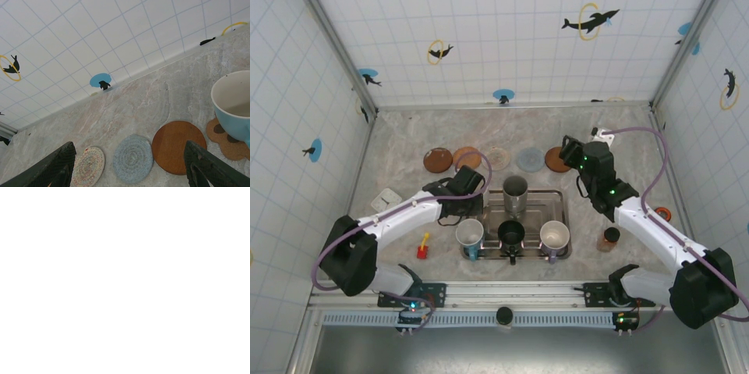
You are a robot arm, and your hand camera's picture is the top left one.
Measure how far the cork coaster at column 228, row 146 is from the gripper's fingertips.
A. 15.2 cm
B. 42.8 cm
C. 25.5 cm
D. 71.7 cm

C. 25.5 cm

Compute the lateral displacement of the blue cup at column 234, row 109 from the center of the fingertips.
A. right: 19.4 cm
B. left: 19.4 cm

A. right: 19.4 cm

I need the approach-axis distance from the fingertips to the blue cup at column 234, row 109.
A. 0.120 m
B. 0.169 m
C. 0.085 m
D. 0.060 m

B. 0.169 m

